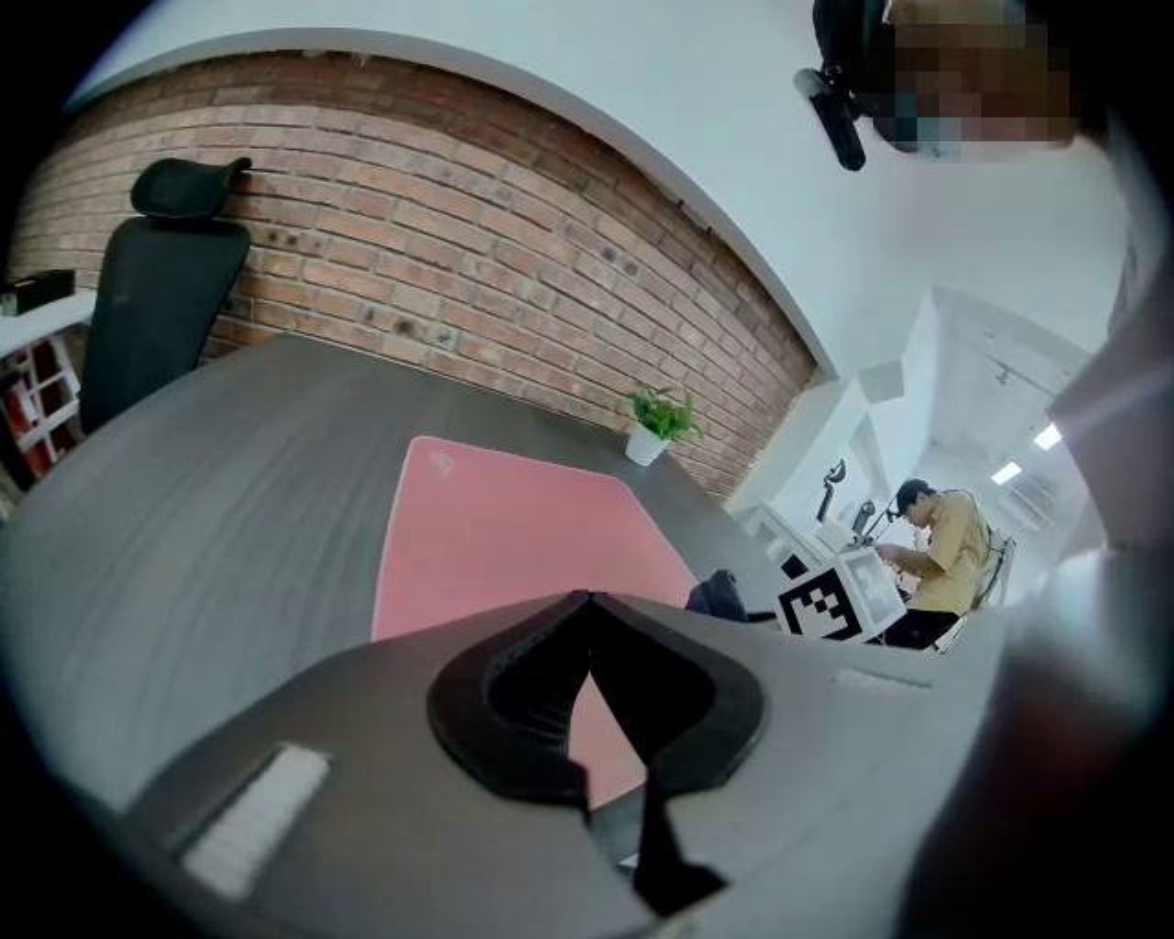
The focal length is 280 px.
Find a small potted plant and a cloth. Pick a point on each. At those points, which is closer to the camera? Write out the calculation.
Small potted plant: at (663, 422), depth ≈ 69.4 cm
Cloth: at (716, 598), depth ≈ 28.9 cm
Comparison: 28.9 < 69.4
Answer: cloth
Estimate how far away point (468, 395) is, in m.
0.599
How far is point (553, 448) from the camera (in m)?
0.568
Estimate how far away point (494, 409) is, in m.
0.600
